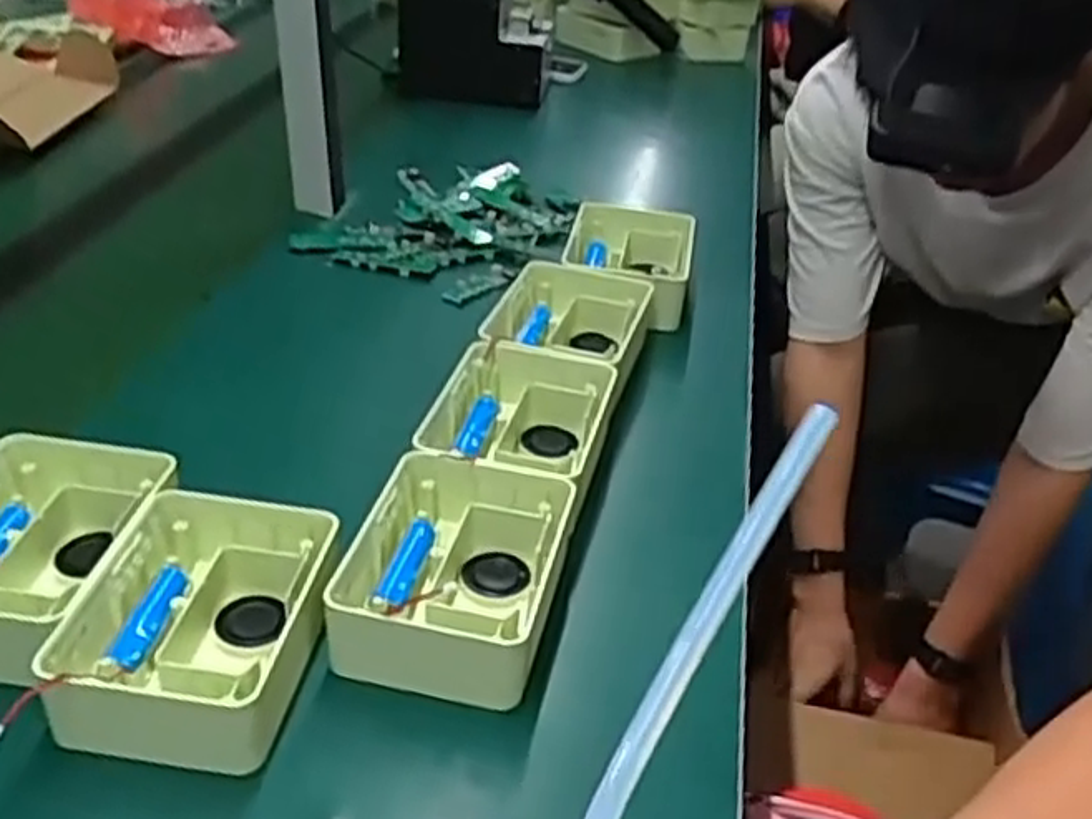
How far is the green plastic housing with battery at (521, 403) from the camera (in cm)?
71.8
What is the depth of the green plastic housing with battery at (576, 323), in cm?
83.5
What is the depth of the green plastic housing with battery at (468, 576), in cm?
59.7
